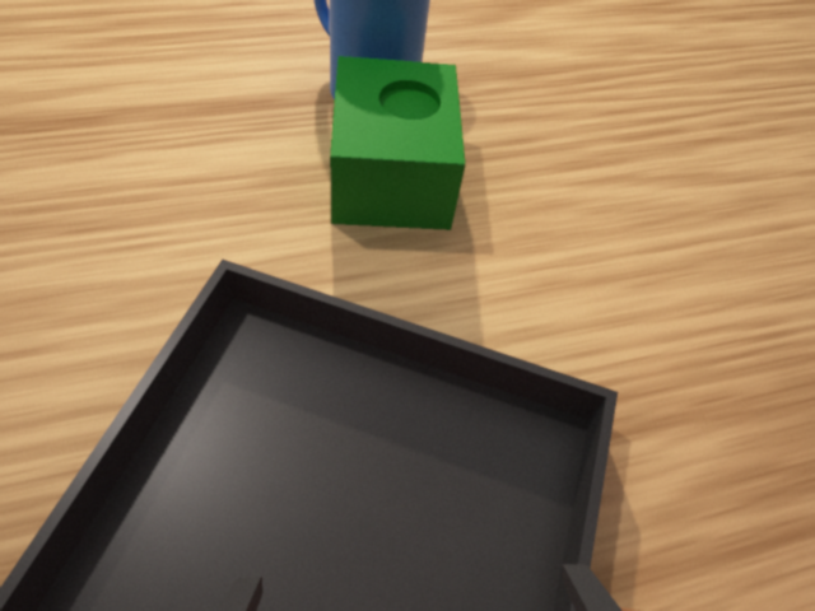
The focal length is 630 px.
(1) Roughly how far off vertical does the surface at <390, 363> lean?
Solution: 90°.
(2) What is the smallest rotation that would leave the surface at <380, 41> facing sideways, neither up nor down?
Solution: 0°.
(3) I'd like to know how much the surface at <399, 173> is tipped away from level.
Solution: 90°.
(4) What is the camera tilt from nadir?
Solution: 35°.
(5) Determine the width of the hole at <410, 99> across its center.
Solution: 0.04 m.
